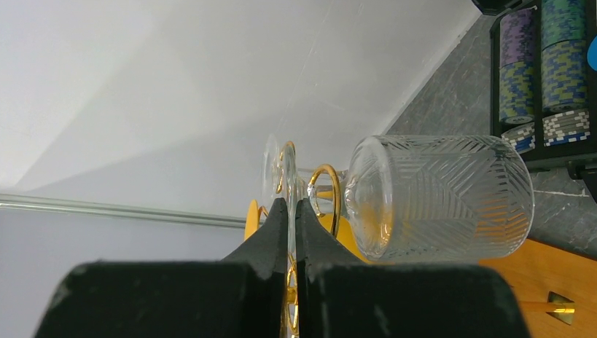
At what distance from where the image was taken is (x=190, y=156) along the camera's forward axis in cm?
80.9

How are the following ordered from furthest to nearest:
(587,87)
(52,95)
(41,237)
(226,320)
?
1. (41,237)
2. (52,95)
3. (587,87)
4. (226,320)

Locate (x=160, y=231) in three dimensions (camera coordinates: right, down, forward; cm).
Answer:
(-43.5, 19.6, 98.3)

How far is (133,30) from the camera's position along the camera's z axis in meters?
0.537

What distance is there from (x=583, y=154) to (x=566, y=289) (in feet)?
0.476

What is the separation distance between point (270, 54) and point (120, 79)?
29.9 centimetres

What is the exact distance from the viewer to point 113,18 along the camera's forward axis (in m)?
0.518

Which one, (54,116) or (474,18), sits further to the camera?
(54,116)

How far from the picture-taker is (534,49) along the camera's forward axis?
1.217 feet

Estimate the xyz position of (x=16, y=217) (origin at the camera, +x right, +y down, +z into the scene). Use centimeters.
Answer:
(-78.2, 13.4, 86.1)

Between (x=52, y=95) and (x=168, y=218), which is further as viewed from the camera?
(x=168, y=218)

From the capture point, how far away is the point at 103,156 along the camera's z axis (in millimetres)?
786

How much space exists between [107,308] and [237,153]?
0.795m

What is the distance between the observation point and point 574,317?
1.060 ft

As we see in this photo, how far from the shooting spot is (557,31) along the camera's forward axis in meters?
0.333

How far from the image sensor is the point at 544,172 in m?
0.388

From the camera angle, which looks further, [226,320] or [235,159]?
[235,159]

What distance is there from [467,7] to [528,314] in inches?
18.73

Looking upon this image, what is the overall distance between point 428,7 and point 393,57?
0.340ft

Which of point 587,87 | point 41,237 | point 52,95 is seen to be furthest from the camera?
point 41,237

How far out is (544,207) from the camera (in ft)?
1.257

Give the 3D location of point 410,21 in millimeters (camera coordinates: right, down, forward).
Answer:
(198, -261, 556)

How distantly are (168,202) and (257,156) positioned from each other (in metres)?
0.355
